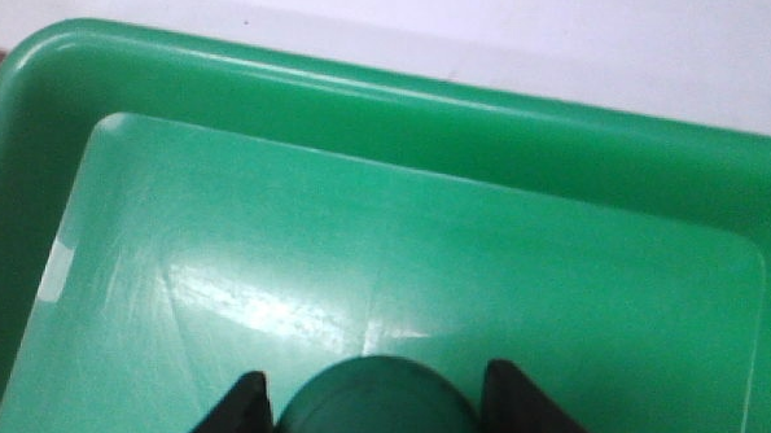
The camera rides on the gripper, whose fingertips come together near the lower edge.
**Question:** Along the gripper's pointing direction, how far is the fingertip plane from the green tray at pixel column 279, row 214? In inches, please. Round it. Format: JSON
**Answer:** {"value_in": 3}

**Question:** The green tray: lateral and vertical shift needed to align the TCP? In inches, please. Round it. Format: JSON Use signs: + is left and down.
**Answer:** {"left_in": 1, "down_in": 0}

